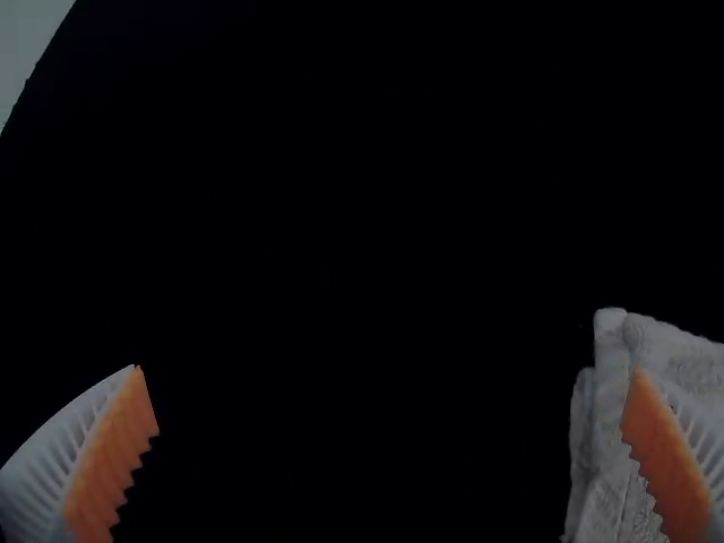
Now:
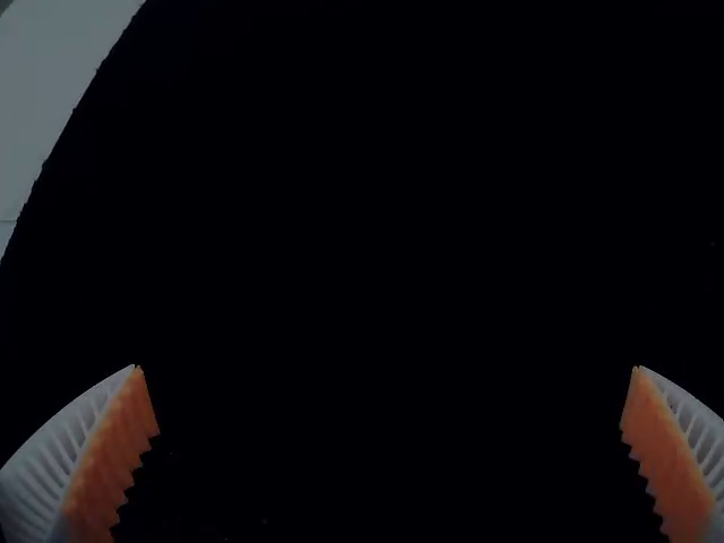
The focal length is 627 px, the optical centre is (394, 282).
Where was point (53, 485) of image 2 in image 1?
on the gripper
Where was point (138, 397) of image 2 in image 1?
on the gripper
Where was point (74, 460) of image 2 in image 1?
on the gripper
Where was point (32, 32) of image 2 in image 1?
out of view
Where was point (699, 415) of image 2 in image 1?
on the gripper
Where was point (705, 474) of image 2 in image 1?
on the gripper
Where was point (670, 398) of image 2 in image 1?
on the gripper
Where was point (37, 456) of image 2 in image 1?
on the gripper
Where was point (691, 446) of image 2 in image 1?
on the gripper
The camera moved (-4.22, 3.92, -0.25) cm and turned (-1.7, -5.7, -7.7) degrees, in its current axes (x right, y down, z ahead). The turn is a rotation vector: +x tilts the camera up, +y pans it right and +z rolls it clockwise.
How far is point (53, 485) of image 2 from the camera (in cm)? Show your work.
Same point in image 1: it moves with the camera, so can't triangulate
Depth: about 9.5 cm
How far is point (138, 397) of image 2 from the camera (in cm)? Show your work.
Same point in image 1: it moves with the camera, so can't triangulate
Depth: about 12.9 cm
